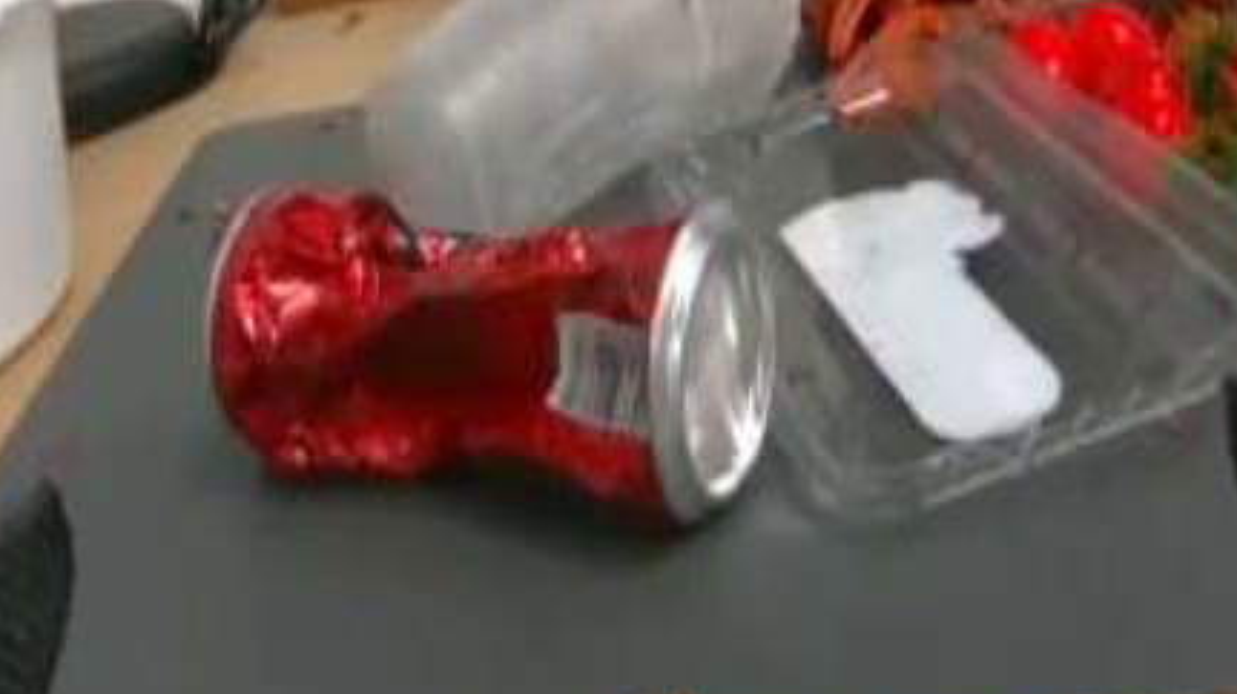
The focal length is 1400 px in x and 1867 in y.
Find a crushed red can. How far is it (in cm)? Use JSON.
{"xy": [595, 359], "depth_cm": 31.6}
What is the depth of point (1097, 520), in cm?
29.4
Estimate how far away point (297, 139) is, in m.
0.60
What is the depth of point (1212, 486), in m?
0.30
